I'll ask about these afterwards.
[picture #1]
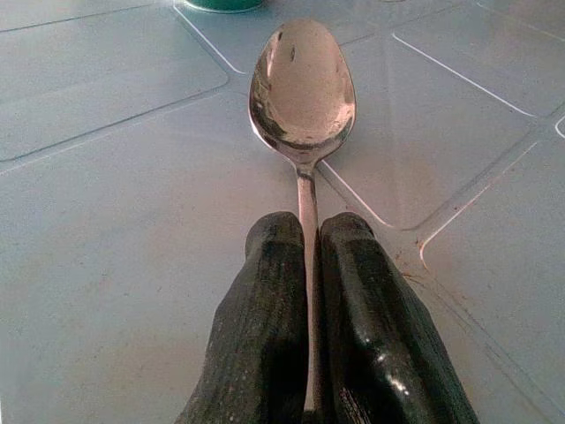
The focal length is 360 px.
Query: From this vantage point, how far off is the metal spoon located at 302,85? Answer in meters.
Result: 0.131 m, roughly.
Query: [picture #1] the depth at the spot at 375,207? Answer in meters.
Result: Around 0.135 m.
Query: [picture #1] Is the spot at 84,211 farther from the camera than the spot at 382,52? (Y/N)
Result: N
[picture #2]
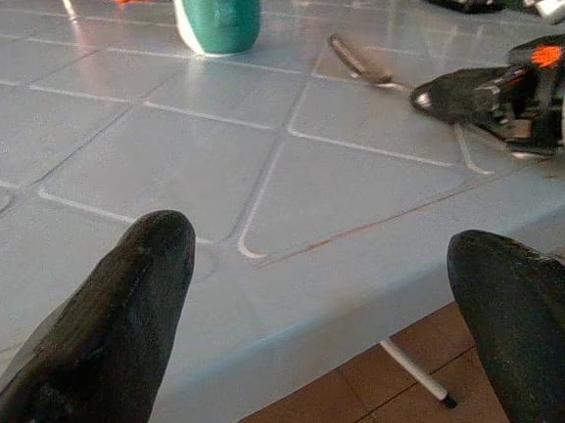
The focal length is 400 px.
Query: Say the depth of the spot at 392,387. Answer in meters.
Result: It's 0.883 m away.
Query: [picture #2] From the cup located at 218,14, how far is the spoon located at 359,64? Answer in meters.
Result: Just about 0.126 m.
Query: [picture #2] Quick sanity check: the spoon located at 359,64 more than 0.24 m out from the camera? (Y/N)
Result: Y
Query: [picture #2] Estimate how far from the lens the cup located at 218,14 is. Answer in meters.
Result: The cup located at 218,14 sits about 0.337 m away.
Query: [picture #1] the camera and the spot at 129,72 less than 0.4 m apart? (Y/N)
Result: Y
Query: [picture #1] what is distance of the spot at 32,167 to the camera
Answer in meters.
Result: Looks like 0.133 m.
